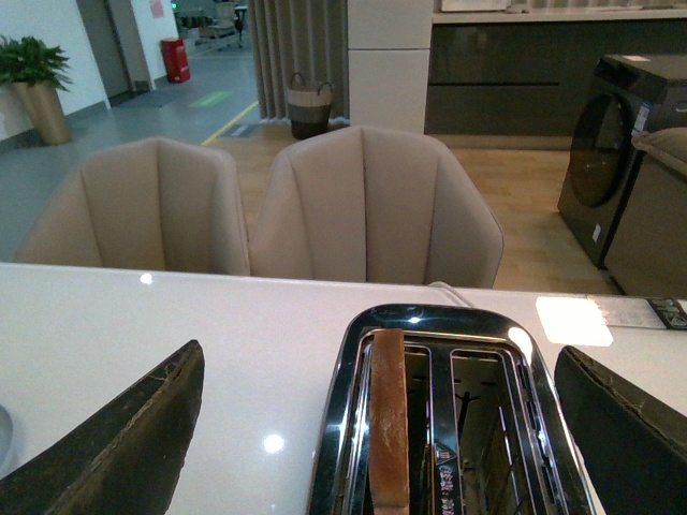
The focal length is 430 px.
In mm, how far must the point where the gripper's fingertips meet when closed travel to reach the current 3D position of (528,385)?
233

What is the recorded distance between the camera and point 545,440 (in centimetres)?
25.5

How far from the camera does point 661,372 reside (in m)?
0.544

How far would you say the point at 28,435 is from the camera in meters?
0.480

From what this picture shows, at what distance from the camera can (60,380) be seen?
1.810ft

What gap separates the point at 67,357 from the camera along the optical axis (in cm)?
58.7

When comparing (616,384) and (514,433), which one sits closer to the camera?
(616,384)

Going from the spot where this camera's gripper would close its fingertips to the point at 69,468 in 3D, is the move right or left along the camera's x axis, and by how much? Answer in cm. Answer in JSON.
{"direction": "left", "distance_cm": 4.8}

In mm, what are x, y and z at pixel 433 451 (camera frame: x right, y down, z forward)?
(53, 112, 252)

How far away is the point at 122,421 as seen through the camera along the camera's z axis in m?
0.072

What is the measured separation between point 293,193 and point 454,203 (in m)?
0.320

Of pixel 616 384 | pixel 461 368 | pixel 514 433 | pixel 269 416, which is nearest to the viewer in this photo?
pixel 616 384

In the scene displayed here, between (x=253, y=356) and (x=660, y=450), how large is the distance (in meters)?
0.553

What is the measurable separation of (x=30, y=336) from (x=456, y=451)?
0.650 meters

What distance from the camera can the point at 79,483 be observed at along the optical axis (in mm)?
60

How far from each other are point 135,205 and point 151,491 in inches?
36.29

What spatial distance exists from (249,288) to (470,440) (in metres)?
0.462

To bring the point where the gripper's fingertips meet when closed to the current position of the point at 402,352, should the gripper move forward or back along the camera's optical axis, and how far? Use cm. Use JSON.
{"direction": "forward", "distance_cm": 14.9}

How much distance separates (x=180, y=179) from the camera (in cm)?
86.0

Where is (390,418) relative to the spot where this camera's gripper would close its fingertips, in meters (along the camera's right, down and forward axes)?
(0.016, 0.056, 0.113)

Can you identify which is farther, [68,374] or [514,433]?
[68,374]

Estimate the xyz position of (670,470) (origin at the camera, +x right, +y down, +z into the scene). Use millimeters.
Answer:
(53, 34, 69)

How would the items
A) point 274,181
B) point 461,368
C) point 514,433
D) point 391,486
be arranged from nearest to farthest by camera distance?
point 391,486
point 514,433
point 461,368
point 274,181

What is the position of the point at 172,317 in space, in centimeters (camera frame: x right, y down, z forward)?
(-26.6, 8.5, 66.2)

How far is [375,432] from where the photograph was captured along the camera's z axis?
211 mm

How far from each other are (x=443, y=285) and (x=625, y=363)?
276 millimetres

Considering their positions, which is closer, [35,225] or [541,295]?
[541,295]
